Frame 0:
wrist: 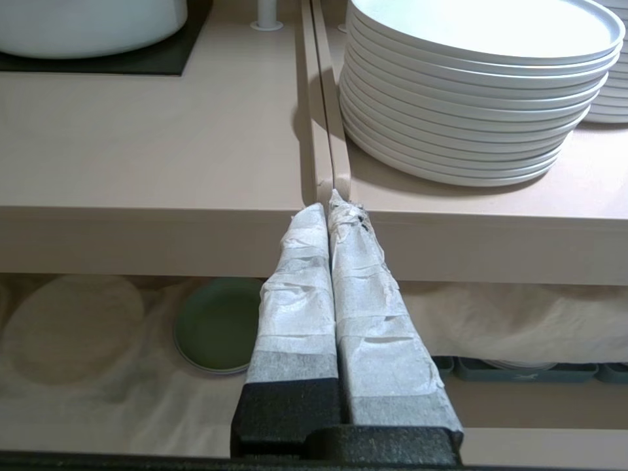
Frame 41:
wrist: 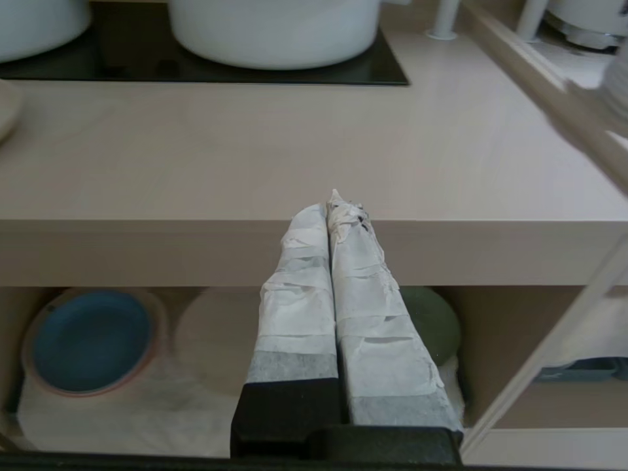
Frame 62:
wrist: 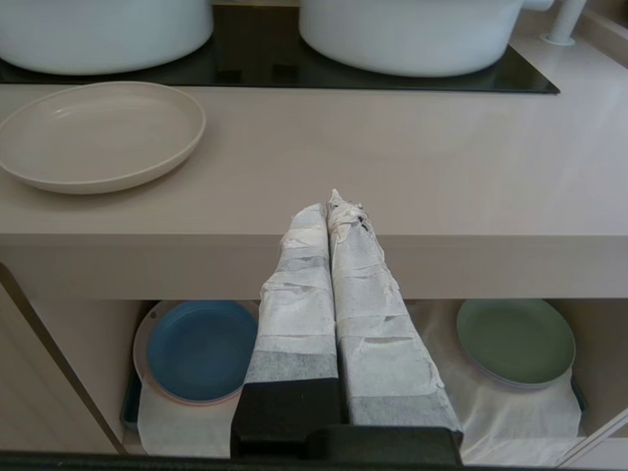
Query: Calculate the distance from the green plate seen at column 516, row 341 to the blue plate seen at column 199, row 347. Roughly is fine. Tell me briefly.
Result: approx 21 inches
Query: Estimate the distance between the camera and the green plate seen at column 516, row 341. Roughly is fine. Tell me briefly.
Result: Looks like 29 inches.
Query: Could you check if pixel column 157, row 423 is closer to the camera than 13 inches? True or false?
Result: false
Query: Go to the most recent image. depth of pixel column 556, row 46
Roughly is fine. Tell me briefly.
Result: 27 inches.
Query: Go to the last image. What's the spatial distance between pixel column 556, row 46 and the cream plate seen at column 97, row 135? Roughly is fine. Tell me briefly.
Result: Straight line: 27 inches.
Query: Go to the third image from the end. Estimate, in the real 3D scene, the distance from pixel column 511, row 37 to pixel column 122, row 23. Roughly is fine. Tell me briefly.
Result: Close to 18 inches.
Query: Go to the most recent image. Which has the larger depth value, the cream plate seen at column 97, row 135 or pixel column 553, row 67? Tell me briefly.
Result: Pixel column 553, row 67 is deeper.
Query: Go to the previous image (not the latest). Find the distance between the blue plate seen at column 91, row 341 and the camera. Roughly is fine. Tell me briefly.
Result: That's 28 inches.
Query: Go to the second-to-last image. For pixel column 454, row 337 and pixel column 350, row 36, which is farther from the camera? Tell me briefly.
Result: My answer is pixel column 454, row 337.
